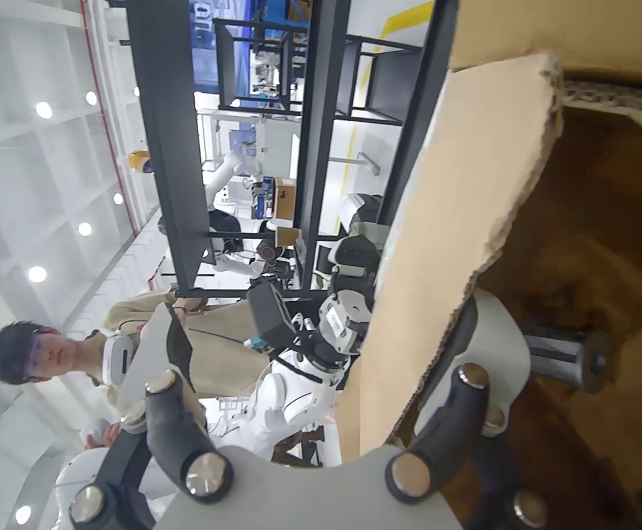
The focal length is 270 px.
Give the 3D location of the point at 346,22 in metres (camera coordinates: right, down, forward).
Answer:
(0.042, -0.414, 0.472)

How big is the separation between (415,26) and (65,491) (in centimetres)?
224.1

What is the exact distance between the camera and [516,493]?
64 mm

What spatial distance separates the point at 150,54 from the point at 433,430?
69.0 cm

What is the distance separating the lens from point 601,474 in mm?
195

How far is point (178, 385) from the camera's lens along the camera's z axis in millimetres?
76

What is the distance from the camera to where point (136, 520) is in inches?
2.44

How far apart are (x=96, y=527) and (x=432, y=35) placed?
3.577ft

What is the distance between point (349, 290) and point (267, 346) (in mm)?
117

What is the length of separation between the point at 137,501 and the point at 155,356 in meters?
0.041

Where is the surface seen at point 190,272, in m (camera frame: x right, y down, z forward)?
(-0.350, 0.031, 0.720)

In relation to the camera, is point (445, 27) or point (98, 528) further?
point (445, 27)

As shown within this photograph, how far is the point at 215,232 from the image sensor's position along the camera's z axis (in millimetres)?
960

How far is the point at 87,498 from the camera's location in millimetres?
60

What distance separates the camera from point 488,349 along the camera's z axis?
77 mm

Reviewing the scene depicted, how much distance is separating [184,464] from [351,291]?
0.285 meters

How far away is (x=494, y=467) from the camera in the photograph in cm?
7.4

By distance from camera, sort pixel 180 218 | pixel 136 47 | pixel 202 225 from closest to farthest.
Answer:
pixel 136 47, pixel 180 218, pixel 202 225

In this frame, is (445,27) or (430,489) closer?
(430,489)

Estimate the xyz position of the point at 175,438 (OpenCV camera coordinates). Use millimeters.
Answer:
(-36, 43, 65)

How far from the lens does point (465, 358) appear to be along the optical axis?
77mm

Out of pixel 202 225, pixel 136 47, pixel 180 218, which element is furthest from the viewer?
pixel 202 225

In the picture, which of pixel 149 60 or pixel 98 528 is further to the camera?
pixel 149 60
